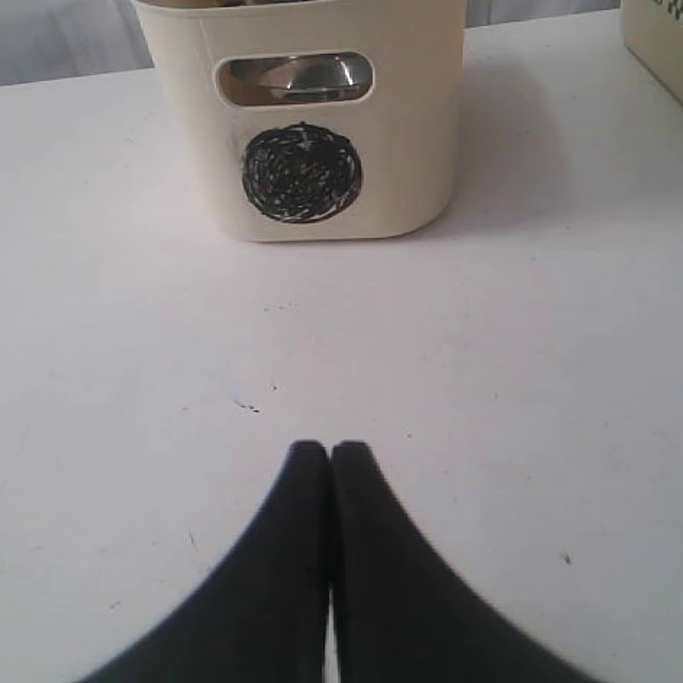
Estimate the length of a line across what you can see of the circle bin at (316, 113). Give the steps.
Actual span ≈ 15.4 cm
Edges: (174, 113), (457, 113)
Span in pixels = 457 - 174 = 283 px
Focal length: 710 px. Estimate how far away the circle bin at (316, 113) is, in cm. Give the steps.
Distance from the camera = focal length × actual span / span in pixels = 710 × 15.4 / 283 = 38.6 cm
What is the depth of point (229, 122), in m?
0.374
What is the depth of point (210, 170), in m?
0.402
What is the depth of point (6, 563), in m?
0.280
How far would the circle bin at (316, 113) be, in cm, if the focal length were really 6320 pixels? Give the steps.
Distance from the camera = focal length × actual span / span in pixels = 6320 × 15.4 / 283 = 343.9 cm
